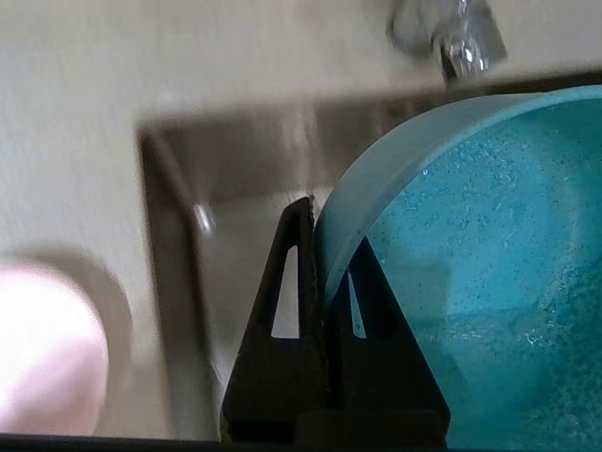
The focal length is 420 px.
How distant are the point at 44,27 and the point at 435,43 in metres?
0.317

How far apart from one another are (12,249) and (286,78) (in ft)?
0.806

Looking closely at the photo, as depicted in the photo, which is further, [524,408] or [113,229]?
[113,229]

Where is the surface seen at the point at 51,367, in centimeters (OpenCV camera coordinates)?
(-16.3, 9.3, 25.9)

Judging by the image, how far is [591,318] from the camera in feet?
0.588

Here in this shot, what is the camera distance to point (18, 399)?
9.83 inches

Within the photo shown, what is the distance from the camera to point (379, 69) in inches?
14.24

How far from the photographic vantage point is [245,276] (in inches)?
20.09

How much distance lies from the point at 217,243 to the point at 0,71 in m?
0.286

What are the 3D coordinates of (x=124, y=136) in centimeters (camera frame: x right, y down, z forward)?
(-13.5, -6.9, 30.9)

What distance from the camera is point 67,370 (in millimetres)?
260

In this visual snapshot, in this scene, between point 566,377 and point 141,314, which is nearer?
point 566,377

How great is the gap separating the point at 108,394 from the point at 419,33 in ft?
1.199

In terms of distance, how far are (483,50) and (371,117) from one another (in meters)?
0.104

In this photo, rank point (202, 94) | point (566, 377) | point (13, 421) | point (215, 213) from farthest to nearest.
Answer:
point (215, 213) → point (202, 94) → point (13, 421) → point (566, 377)

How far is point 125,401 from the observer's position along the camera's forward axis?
0.260 meters

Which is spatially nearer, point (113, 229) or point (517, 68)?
point (113, 229)

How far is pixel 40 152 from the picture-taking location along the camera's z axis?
0.294 metres

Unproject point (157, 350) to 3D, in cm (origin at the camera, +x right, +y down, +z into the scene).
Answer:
(-9.7, 8.4, 27.3)

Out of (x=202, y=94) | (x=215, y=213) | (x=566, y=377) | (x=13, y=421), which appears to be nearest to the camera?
(x=566, y=377)

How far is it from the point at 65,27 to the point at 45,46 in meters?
0.021

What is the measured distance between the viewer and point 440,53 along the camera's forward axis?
1.200 ft

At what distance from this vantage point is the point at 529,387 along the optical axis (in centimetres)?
18.1
